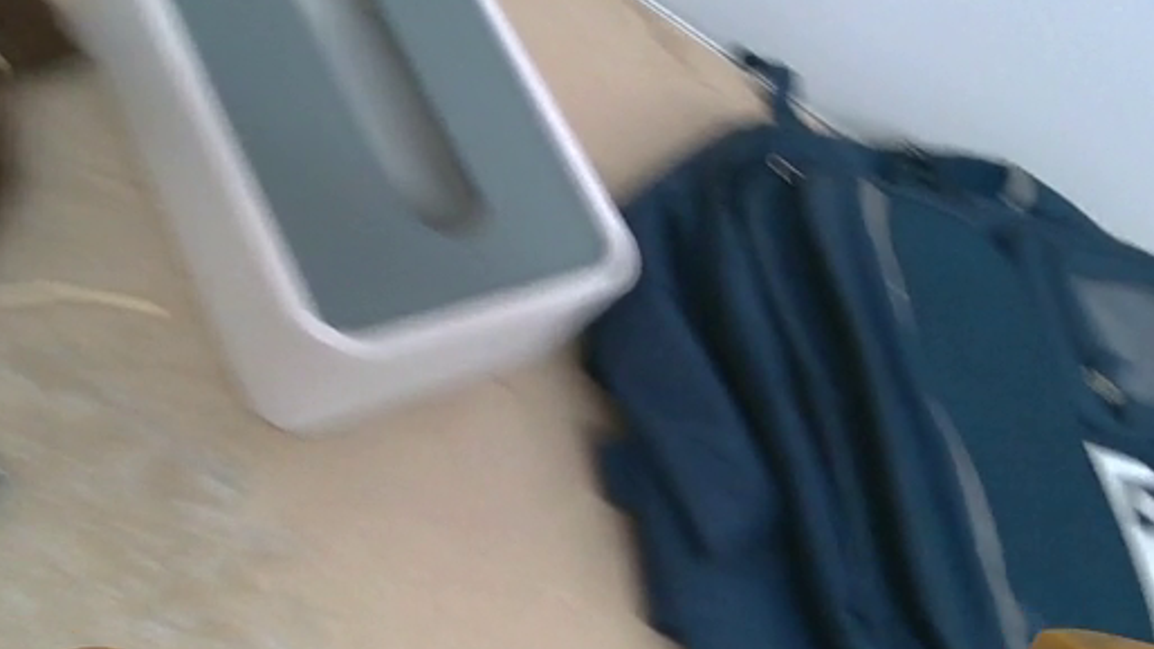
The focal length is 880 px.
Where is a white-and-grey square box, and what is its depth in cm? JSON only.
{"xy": [360, 162], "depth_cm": 25.8}
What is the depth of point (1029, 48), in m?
0.519
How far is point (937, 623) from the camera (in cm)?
28.6
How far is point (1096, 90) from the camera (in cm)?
53.2
